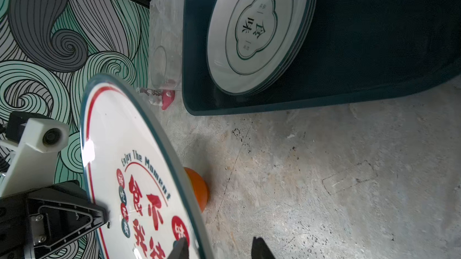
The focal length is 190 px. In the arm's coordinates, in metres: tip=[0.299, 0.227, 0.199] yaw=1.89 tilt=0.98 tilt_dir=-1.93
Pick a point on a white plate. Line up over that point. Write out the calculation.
White plate: pixel (260, 14)
Spot straight below the gripper: (340, 195)
Offset right in the image ≈ -0.078 m
Offset up in the image ≈ 0.236 m
Image right, in the arm's axes = (cos(yaw), sin(yaw)) = (cos(1.89), sin(1.89)) = (-0.314, 0.949)
Image up, in the arm's axes = (-sin(yaw), cos(yaw)) = (-0.949, -0.314)
Move = offset right × image right + offset up × image up = -0.078 × (-0.314, 0.949) + 0.236 × (-0.949, -0.314) = (-0.199, -0.148) m
Target = tip + move = (0.299, 0.227) + (-0.199, -0.148) = (0.100, 0.079) m
Distance to move = √((-0.199)² + (-0.148)²) = 0.248 m
Already lined up (within 0.02 m)? 0.248 ≥ 0.02, so no
